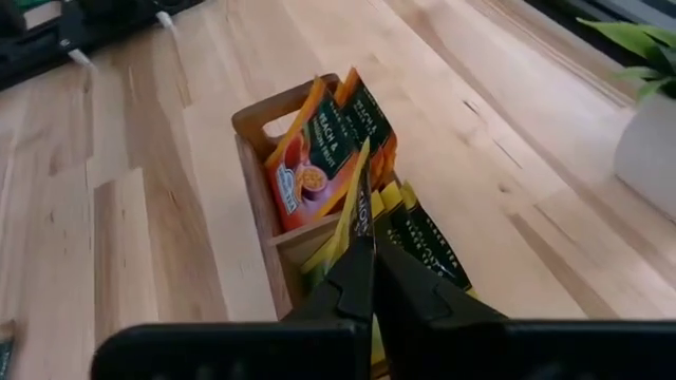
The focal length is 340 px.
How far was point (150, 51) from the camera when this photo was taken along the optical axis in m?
0.378

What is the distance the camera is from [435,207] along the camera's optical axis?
21.7cm

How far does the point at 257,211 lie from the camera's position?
18.6 centimetres

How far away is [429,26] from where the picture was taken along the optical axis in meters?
0.307

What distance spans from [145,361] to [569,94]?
28.6cm

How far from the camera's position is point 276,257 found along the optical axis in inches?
6.68

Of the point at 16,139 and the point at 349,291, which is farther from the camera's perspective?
the point at 16,139

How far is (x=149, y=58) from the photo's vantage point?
1.218ft

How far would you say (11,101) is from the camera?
380 millimetres

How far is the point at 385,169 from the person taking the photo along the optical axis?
165 millimetres

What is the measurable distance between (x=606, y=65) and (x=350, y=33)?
21.0 centimetres

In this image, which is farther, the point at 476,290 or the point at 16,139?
the point at 16,139

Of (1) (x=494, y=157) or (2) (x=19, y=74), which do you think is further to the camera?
(2) (x=19, y=74)

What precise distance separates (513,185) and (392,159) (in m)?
0.098

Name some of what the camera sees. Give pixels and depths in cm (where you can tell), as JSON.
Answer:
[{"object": "wooden box", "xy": [259, 201], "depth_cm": 18.9}, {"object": "thin yellow tea packet", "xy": [349, 228]}]

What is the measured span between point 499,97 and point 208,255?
0.236m

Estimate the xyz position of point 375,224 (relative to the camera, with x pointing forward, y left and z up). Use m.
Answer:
(0.153, -0.014, -0.015)

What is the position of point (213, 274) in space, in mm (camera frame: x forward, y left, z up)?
(224, 86, -56)
